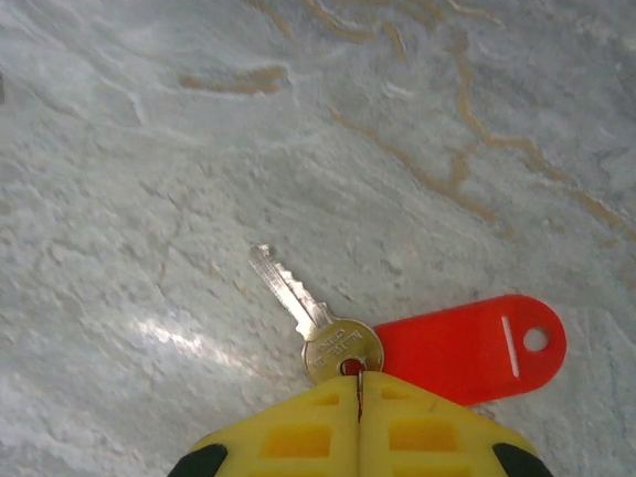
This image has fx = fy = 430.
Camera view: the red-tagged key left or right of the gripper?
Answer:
right
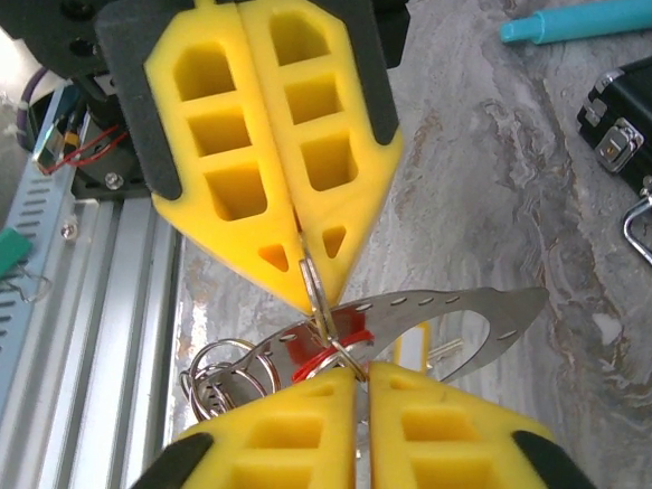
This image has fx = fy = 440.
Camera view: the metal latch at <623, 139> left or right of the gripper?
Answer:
right
